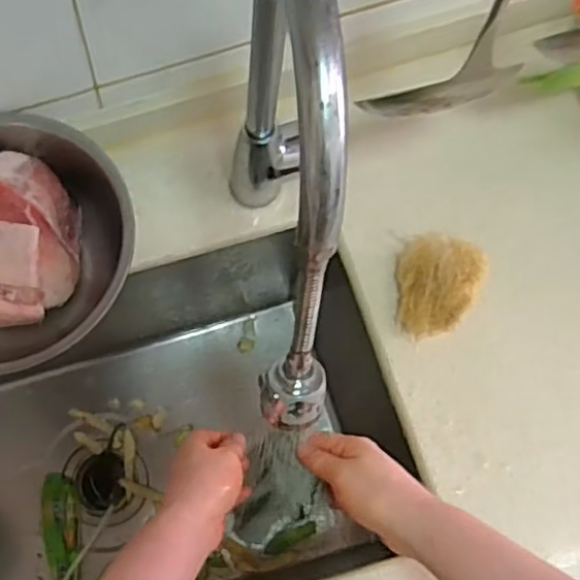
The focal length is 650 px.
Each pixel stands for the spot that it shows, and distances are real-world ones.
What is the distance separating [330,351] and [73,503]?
376mm

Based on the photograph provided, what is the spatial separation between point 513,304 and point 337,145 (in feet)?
1.194

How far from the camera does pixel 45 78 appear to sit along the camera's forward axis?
25.68 inches

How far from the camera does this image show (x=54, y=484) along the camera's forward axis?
0.748m

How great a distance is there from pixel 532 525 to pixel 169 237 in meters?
0.432

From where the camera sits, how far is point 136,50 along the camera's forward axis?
1.919 ft

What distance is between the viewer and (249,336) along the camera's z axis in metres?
0.873

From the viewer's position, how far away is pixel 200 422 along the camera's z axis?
83.5 cm

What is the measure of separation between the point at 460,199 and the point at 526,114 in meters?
0.103

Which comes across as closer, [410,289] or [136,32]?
[136,32]

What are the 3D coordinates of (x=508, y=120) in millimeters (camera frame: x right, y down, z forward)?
(196, -152, 699)

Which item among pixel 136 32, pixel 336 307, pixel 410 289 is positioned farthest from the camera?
pixel 336 307

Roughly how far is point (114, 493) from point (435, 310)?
0.458 m

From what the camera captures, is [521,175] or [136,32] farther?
[521,175]

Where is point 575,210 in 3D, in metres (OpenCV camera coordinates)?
(0.255, -0.066, 0.683)

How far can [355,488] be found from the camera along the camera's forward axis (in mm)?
473

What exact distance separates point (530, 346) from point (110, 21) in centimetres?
46.0

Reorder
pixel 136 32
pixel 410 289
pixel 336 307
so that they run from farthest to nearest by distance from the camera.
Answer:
pixel 336 307 → pixel 410 289 → pixel 136 32

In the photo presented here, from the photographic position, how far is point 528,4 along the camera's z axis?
71.2 centimetres

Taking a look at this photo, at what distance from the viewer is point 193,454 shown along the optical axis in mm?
490

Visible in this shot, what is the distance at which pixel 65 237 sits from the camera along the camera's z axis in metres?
0.602

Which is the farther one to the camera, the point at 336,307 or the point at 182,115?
the point at 336,307

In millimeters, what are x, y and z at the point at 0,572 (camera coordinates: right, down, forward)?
(-358, 348, 712)
